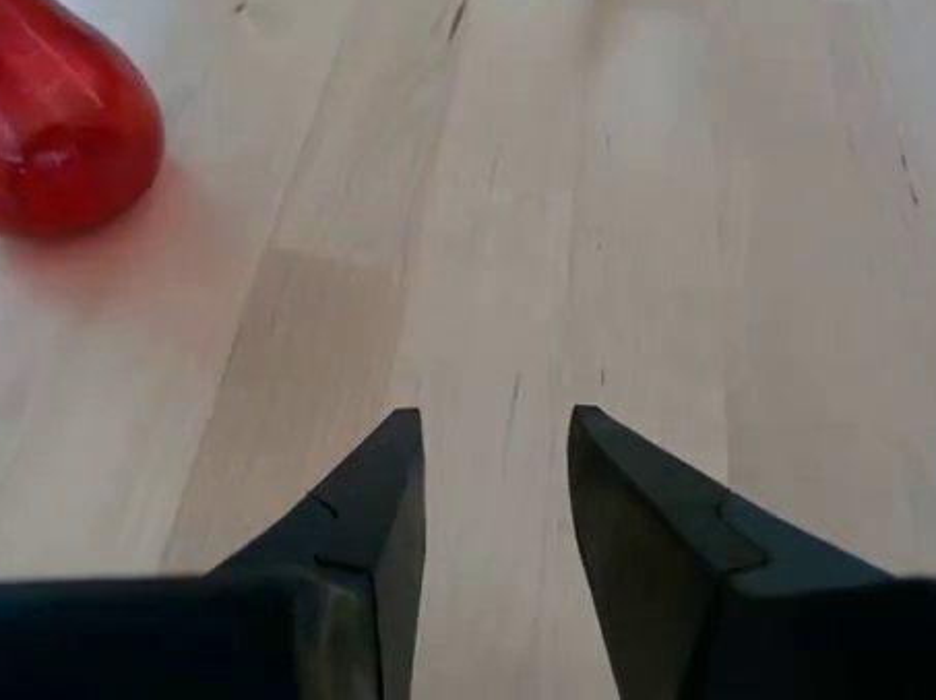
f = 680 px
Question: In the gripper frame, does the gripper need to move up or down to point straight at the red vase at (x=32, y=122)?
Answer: It's up.

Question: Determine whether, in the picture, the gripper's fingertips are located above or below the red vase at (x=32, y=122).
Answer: In the picture, the gripper's fingertips are below the red vase at (x=32, y=122).

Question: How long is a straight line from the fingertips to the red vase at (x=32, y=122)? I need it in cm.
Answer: Estimated at 17 cm.

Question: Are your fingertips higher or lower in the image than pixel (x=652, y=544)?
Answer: The fingertips are higher in the image.

